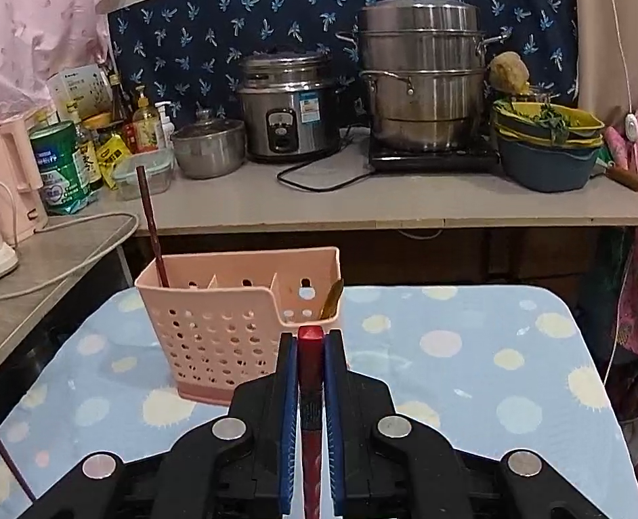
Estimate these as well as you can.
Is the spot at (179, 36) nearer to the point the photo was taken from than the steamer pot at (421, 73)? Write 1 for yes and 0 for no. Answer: 0
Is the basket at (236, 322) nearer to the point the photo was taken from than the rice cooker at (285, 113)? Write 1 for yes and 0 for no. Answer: 1
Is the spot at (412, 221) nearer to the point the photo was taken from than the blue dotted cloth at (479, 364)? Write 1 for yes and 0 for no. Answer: 0
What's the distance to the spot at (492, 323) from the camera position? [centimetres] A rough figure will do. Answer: Roughly 48 cm from the viewpoint.
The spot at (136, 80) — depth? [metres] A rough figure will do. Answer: 1.21 m or so.
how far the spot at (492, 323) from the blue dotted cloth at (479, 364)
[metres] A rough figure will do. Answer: 0.08 m or so.
